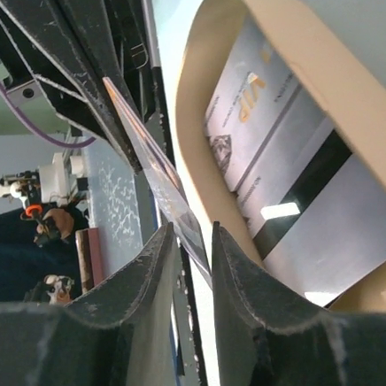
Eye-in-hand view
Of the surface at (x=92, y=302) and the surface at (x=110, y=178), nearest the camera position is the surface at (x=92, y=302).
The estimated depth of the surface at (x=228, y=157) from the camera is 21.4 cm.
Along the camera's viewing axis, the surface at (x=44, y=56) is 18.5 cm out.
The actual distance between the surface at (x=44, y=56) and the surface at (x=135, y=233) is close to 34.5 cm.
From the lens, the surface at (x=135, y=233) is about 50.8 cm away.
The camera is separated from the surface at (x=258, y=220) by 19.3 cm.
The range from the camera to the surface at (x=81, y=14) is 15.5 cm.
